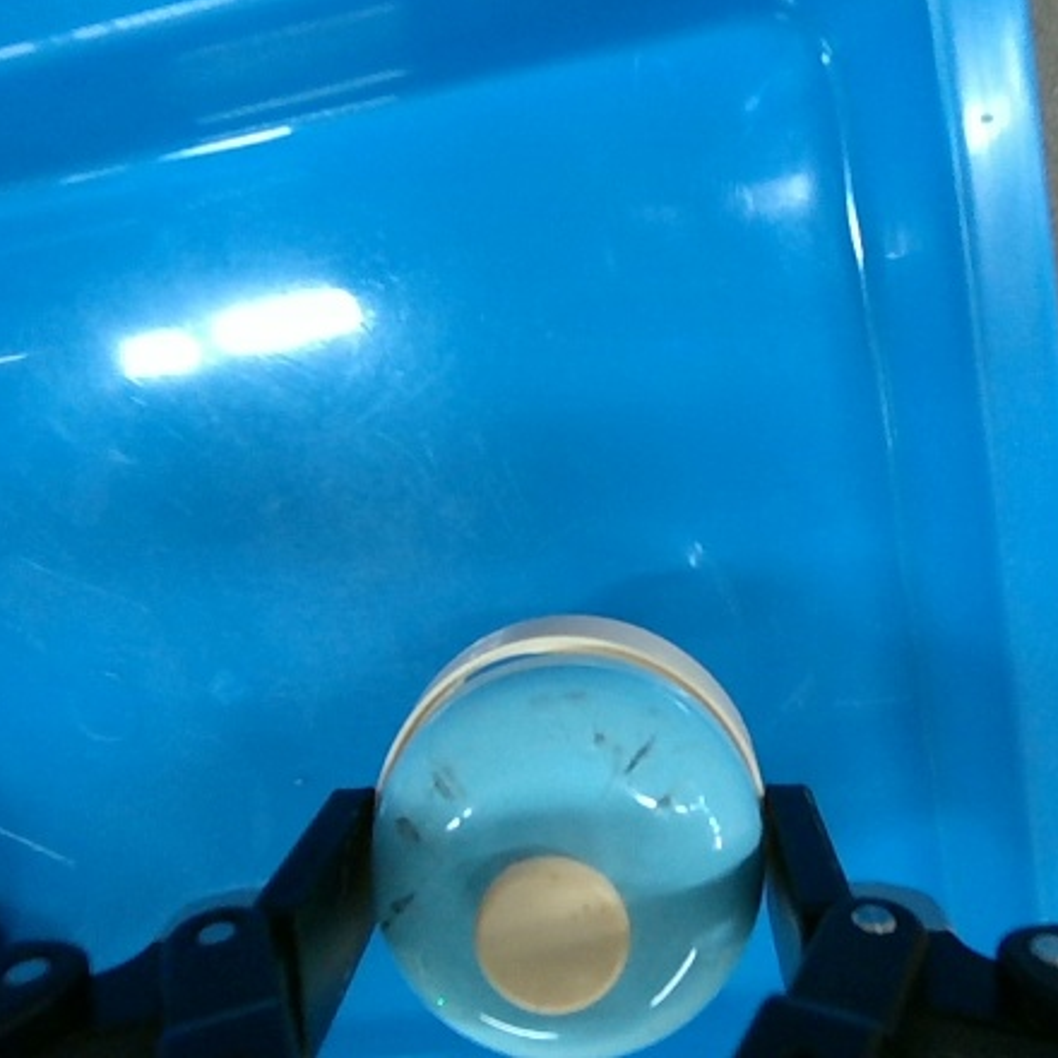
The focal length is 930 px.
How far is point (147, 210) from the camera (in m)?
0.178
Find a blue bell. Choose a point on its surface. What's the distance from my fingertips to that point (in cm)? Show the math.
Where the fingertips would meet: at (569, 823), depth ≈ 16.4 cm
Blue bell: at (571, 847), depth ≈ 11.9 cm
Ahead = object depth − fingertip depth = 11.9 − 16.4 = -4.5 cm
Right of the fingertips ≈ 0.3 cm
Down from the fingertips ≈ -1.3 cm
Total distance = √(ahead² + right² + down²) = √((-4.5)² + 0.3² + (-1.3)²) = 4.7 cm
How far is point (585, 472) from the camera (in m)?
0.179
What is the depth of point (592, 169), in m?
0.168
